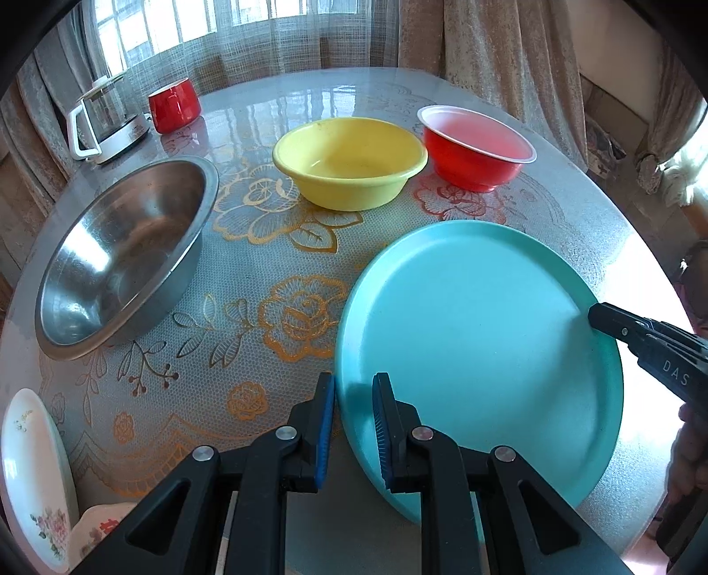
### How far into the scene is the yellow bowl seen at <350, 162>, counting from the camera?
222 millimeters

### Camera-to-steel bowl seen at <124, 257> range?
171 millimeters

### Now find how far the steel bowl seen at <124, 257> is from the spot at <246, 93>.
445 millimeters

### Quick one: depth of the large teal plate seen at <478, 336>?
147 millimeters

